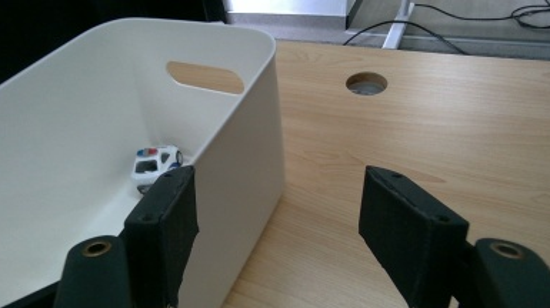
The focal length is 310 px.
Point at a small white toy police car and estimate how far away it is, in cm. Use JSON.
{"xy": [159, 158], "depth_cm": 30.2}
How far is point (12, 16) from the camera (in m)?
1.079
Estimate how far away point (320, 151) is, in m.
0.329
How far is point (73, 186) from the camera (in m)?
0.284
